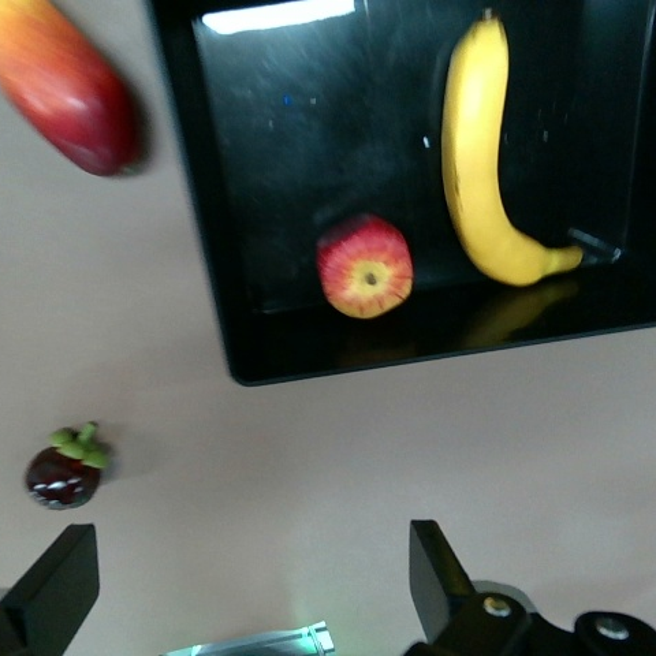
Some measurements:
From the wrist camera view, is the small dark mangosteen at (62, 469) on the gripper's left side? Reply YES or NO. YES
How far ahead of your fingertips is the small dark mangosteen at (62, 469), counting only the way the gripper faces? About 0.268m
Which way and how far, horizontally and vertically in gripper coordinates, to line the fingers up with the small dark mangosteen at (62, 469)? 0.179m left / 0.074m down
